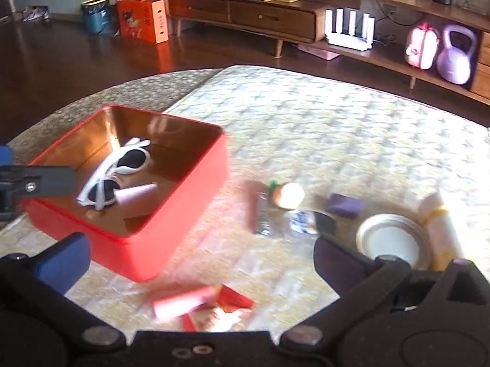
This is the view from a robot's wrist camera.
If the round tin lid were nudged slightly leftward in the image, would it get farther sideways from the peach toy?
(A) no
(B) yes
(A)
The purple block at (345, 205) should sit in the middle of the final image. Adding canvas is not allowed, only trimming: which side, right or left?
(A) right
(B) left
(B)
To tow the pink comb further from the centre of the photo, which side of it should the rope be tied to, right or left?
(A) right
(B) left
(B)
